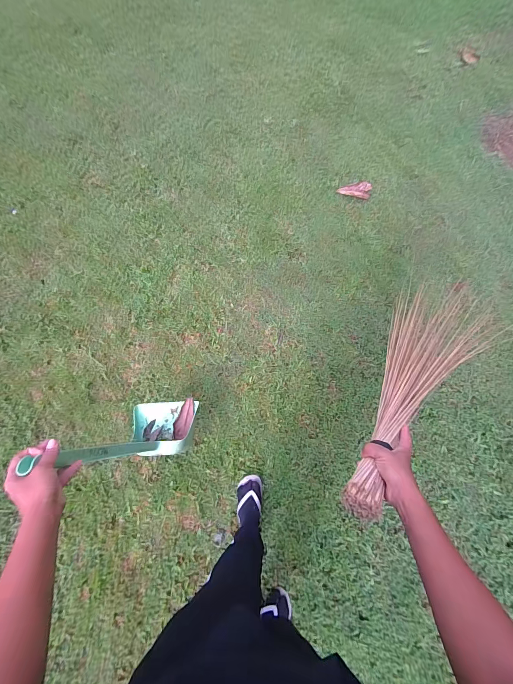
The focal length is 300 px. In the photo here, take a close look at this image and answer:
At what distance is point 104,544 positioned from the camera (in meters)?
1.040

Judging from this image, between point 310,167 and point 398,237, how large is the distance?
0.655 meters

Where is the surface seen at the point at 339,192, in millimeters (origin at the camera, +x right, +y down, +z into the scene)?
(448, -808, 1608)

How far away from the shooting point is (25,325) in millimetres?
1307

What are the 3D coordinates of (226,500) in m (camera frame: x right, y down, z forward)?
(-0.113, 0.584, 1.098)

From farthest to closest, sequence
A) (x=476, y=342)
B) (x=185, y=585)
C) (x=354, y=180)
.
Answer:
(x=354, y=180) → (x=476, y=342) → (x=185, y=585)

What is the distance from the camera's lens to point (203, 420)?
3.942 feet

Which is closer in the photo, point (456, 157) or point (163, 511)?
point (163, 511)

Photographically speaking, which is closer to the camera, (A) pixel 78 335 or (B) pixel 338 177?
(A) pixel 78 335

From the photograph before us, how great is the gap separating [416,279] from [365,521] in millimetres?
1048

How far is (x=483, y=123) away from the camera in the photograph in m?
1.844

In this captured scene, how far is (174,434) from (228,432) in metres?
0.227

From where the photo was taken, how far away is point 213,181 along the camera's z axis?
166.2cm

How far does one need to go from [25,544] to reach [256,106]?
234.4 cm

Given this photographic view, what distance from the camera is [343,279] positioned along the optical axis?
1.395m

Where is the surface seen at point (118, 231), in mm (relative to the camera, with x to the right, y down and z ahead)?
(-708, -569, 1524)

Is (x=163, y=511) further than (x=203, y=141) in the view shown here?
No

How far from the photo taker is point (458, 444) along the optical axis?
1.127 metres

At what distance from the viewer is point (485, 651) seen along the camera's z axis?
0.289 metres

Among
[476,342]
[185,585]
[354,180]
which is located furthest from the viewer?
[354,180]

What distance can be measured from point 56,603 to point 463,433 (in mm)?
1525

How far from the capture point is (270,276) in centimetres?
142.6

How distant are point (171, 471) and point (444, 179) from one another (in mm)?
1985
